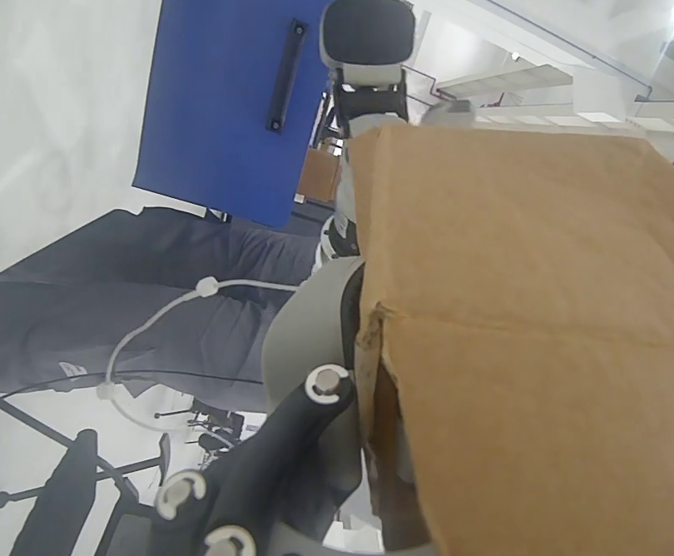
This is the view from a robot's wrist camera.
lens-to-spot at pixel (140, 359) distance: 72.7cm
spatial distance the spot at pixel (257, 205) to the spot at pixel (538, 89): 709.0cm
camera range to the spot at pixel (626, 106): 488.3cm
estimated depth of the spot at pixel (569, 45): 483.8cm
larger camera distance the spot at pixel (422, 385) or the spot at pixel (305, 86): The spot at pixel (305, 86)
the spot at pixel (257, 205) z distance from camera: 59.8cm
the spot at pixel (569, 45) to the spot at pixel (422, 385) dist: 636.6cm
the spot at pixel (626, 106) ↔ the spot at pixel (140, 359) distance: 635.7cm
